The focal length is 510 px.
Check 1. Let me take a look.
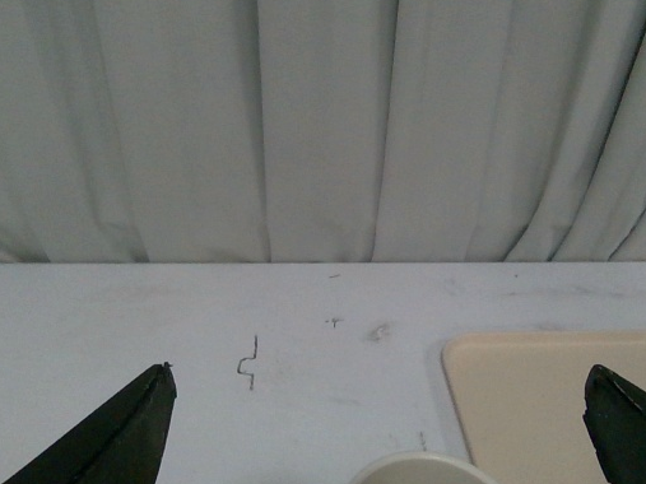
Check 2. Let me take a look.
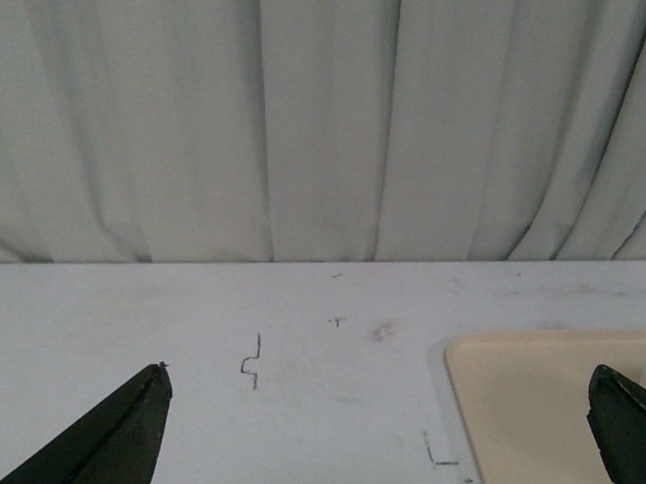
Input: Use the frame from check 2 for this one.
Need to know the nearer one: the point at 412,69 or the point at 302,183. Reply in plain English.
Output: The point at 412,69 is nearer.
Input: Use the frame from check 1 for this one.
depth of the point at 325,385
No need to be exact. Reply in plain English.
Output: 0.44 m or so.
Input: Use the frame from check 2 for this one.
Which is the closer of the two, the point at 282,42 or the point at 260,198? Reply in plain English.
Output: It's the point at 282,42.
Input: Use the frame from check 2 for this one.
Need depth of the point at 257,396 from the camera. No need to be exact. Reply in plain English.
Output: Estimated at 0.43 m.
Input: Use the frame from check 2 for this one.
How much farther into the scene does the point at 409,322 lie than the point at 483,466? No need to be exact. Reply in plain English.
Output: The point at 409,322 sits 0.15 m further back.
